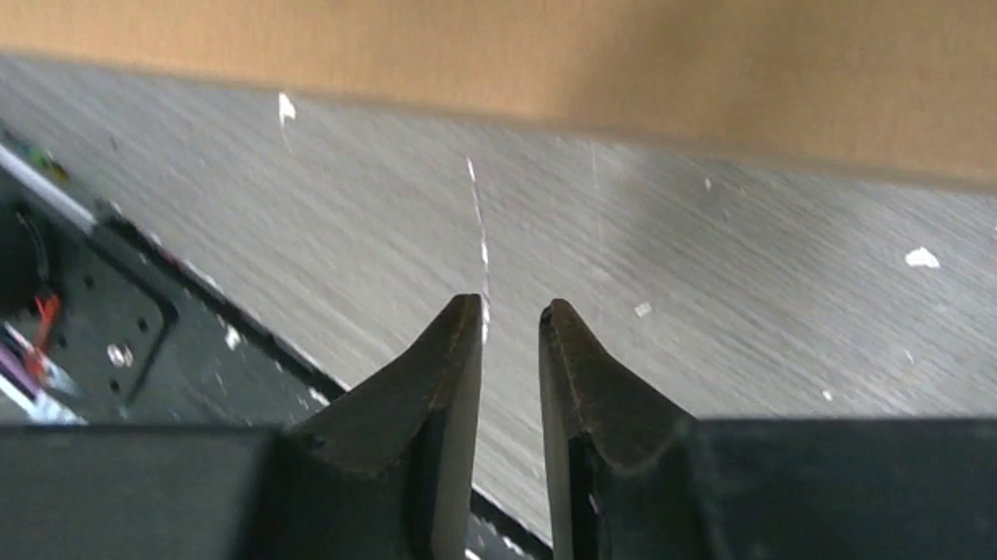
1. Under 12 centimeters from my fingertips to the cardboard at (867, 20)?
Yes
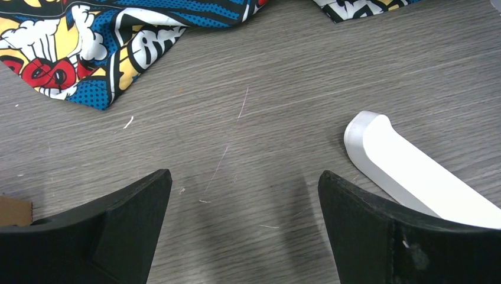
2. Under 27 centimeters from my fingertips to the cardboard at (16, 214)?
Yes
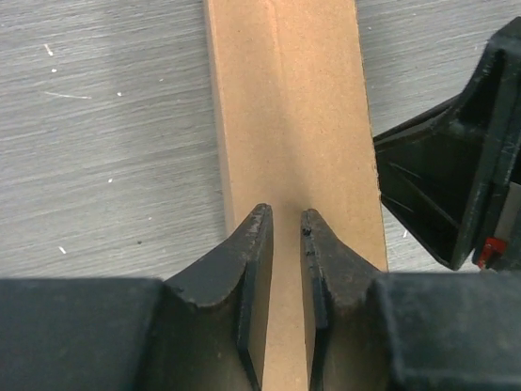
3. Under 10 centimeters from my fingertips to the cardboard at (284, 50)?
Yes
